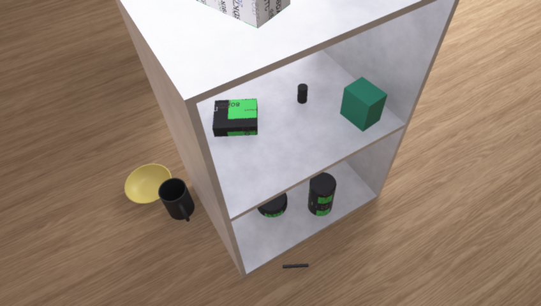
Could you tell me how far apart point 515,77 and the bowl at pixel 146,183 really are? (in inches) 51.1 in
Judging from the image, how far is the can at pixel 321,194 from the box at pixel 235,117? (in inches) 11.4 in
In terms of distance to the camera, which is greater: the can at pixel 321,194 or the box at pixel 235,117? the can
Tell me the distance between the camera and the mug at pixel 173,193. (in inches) 39.1 in
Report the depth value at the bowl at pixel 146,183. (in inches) 41.6 in
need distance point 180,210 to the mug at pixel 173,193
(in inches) 2.8 in
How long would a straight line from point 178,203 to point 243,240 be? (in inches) 7.6 in
